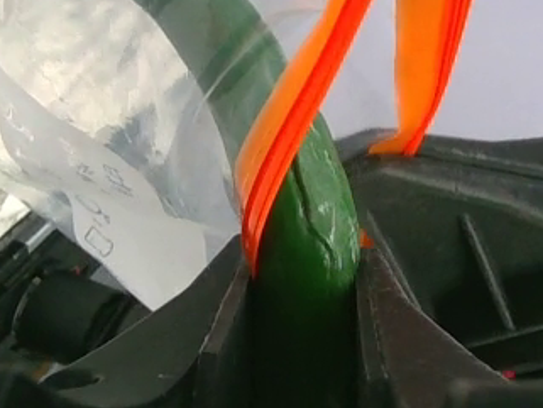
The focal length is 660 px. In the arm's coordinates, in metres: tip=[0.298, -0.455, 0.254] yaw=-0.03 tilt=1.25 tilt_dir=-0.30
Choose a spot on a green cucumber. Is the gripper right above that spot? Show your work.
Green cucumber: pixel (310, 251)
Where the gripper would land: left of the image
Offset right in the image ≈ -0.007 m (measured in the arm's xy plane; from this camera angle, the point appears right of the landing spot)
Offset up in the image ≈ 0.031 m
Image right, in the arm's axes = (cos(yaw), sin(yaw)) = (cos(-0.03), sin(-0.03)) = (1.000, -0.030)
Image up, in the arm's axes = (-sin(yaw), cos(yaw)) = (0.030, 1.000)
Move = offset right · image right + offset up · image up = -0.007 · (1.000, -0.030) + 0.031 · (0.030, 1.000) = (-0.006, 0.031) m
Goal = tip + move = (0.298, -0.455) + (-0.006, 0.031) = (0.292, -0.424) m
Distance to move = √((-0.006)² + 0.031²) = 0.032 m
Lined up (within 0.02 m)? 0.032 ≥ 0.02, so no
